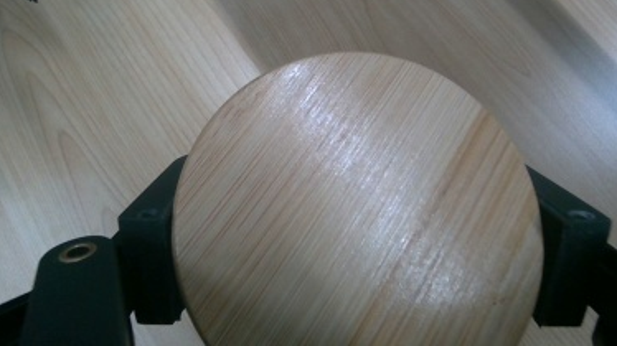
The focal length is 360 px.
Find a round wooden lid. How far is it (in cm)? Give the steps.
Position in the image: (358, 234)
Edge pixels: (177, 197), (535, 200)
Size in pixels = √((535 − 177)² + (200 − 197)²) = 358 px
Real size ≈ 7.3 cm
Depth = focal length × real size ÷ size in pixels = 360 × 7.3 ÷ 358 = 7.3 cm
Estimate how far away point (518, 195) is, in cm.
7.4
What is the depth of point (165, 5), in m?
0.259
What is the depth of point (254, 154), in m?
0.073
